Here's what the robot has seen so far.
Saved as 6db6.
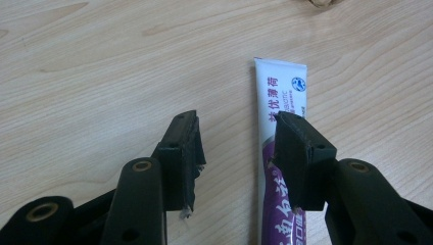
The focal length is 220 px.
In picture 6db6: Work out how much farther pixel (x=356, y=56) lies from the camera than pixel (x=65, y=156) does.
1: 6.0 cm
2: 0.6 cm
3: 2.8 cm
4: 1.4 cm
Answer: 3: 2.8 cm
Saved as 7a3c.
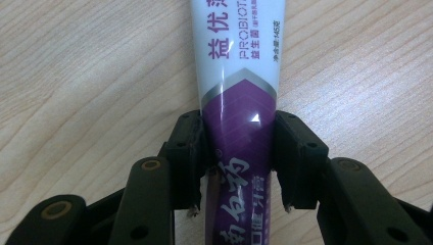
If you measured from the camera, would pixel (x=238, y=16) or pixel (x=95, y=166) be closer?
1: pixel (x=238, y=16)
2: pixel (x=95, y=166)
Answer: 1: pixel (x=238, y=16)
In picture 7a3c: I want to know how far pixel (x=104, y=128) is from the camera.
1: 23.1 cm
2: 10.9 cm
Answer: 2: 10.9 cm
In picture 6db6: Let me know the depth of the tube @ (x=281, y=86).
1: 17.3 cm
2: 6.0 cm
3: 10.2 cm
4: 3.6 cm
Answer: 1: 17.3 cm
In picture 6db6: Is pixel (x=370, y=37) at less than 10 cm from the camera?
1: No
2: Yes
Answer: 1: No
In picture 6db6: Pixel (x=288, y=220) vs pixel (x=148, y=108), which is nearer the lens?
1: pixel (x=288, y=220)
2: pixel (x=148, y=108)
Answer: 1: pixel (x=288, y=220)
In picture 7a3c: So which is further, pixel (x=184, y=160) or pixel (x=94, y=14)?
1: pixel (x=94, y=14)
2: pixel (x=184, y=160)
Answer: 1: pixel (x=94, y=14)
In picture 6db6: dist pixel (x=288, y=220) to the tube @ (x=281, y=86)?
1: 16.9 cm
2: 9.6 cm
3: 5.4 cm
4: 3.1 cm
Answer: 2: 9.6 cm
